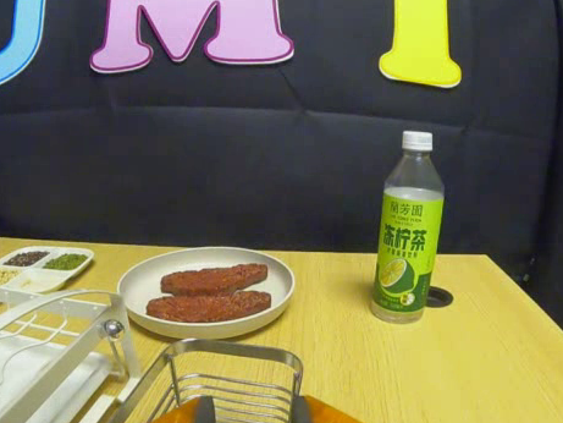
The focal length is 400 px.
Which has the lower depth value, the small divided dish at (34, 268) or the green-labelled bottle at (410, 231)? Answer: Looks like the green-labelled bottle.
Which has the lower depth value, point (368, 270) or point (14, 297)? Answer: Looks like point (14, 297).
Which has the lower depth value, point (34, 253) or point (509, 100)? Answer: Looks like point (34, 253).
